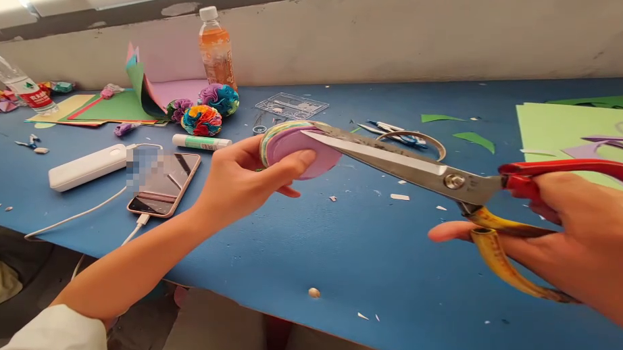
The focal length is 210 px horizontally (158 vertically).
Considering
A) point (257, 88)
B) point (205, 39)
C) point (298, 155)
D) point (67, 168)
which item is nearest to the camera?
point (298, 155)

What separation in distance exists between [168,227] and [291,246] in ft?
0.509

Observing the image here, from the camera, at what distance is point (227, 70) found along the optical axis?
42.4cm

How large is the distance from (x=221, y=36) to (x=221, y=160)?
39.5 cm

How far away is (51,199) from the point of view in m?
0.228

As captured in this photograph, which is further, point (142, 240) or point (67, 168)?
point (67, 168)

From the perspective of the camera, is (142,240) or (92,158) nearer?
(142,240)

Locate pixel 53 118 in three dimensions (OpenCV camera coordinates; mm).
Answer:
(-695, -221, 376)

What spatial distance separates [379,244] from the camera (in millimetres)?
296

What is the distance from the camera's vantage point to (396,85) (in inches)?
23.48

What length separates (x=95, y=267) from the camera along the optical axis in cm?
14.6

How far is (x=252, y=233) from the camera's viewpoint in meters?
0.270

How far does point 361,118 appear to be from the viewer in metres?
0.472

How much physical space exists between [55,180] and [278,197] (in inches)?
15.07

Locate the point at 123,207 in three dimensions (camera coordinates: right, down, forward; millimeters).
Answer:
(-261, 66, 239)

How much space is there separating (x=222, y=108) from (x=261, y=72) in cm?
23.4

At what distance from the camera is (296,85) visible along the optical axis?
0.572m

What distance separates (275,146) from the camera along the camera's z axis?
0.499 ft

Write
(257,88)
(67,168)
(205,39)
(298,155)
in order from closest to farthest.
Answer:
(298,155), (67,168), (205,39), (257,88)

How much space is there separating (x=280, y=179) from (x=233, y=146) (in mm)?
55

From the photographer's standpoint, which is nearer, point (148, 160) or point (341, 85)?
point (148, 160)

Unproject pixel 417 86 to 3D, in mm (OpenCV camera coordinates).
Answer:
(207, -254, 601)

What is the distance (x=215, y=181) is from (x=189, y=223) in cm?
5.2
